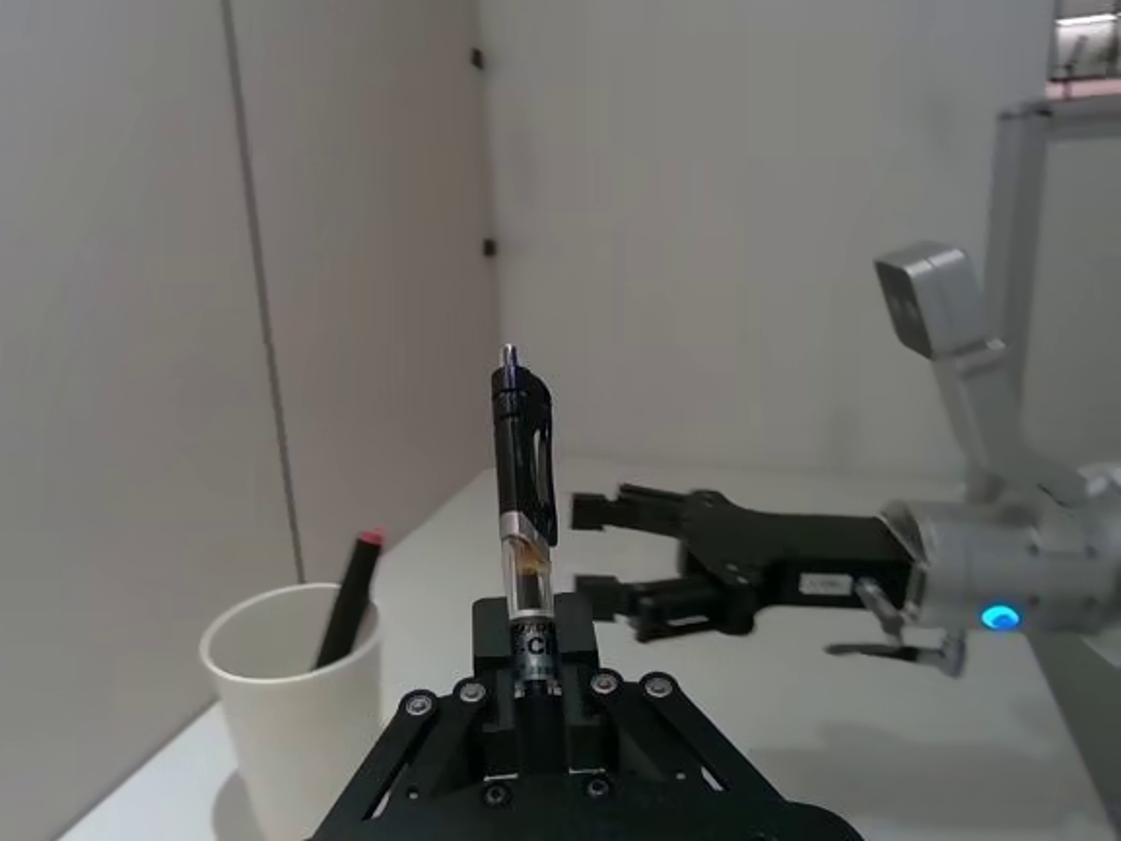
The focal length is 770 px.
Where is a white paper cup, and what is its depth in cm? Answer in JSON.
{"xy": [296, 696], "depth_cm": 33.3}
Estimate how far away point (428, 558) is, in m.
0.674
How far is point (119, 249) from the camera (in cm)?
41.7
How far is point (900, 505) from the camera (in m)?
0.356
